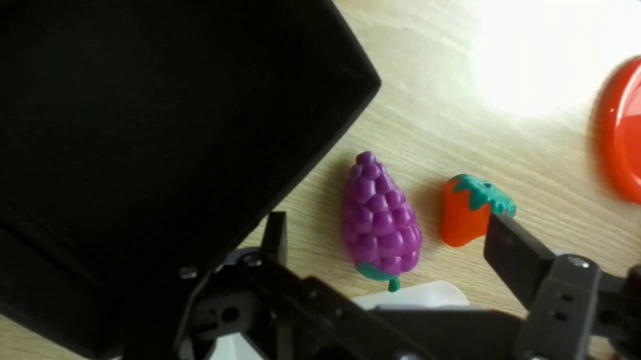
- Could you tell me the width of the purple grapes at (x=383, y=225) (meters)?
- About 0.044 m
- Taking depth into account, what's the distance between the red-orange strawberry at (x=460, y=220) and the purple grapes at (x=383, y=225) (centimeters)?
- About 6.4 cm
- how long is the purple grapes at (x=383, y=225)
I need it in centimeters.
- About 6.5 cm
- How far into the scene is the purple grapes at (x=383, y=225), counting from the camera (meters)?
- About 0.205 m
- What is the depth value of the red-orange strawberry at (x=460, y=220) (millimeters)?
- About 237 mm
